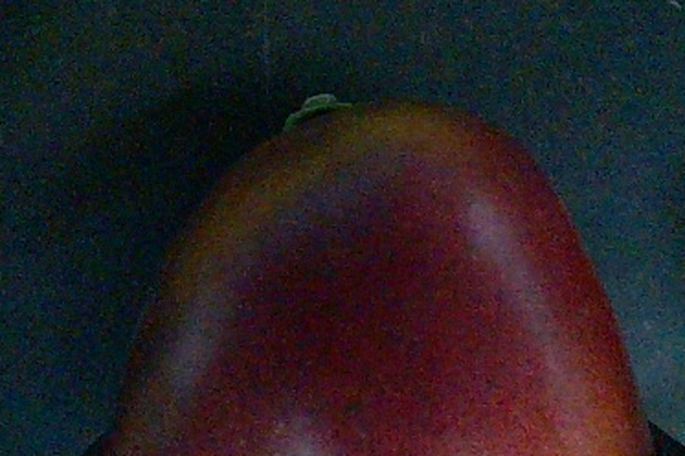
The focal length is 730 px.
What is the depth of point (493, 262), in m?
0.073
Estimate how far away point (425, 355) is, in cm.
6.9
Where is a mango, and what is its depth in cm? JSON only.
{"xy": [384, 410], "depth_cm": 6.7}
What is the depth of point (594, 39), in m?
0.119
